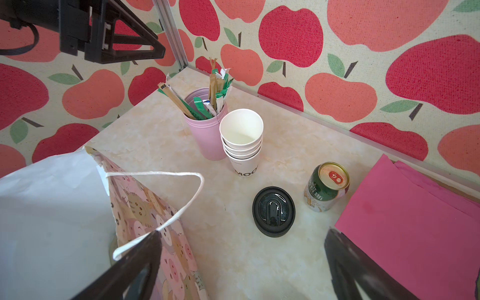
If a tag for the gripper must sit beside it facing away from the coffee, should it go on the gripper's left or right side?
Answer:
Left.
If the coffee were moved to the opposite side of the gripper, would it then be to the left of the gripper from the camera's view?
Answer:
Yes.
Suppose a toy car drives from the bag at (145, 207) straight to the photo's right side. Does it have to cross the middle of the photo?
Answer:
Yes.
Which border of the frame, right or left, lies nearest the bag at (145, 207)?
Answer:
Left.
